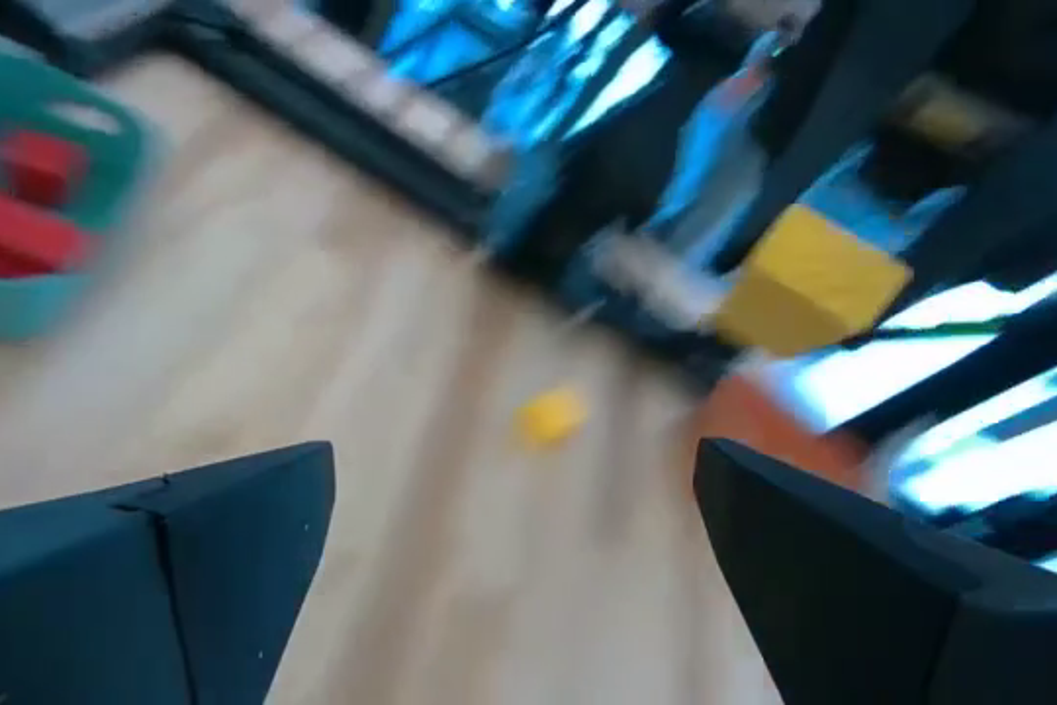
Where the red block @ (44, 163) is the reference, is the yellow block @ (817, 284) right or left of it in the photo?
Right
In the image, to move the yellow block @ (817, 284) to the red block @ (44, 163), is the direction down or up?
Up
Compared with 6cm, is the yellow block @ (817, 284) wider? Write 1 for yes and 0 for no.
0
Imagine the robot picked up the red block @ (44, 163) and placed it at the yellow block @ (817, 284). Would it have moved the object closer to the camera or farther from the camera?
Closer
